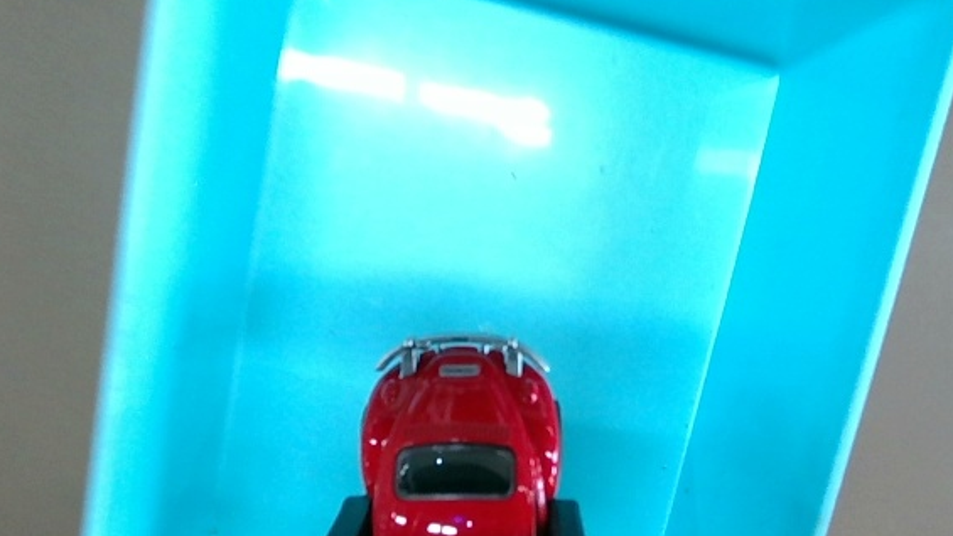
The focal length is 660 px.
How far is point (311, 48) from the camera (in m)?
0.274
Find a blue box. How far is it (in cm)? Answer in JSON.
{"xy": [623, 130], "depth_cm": 29.5}
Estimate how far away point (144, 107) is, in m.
0.186
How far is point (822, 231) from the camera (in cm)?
25.1
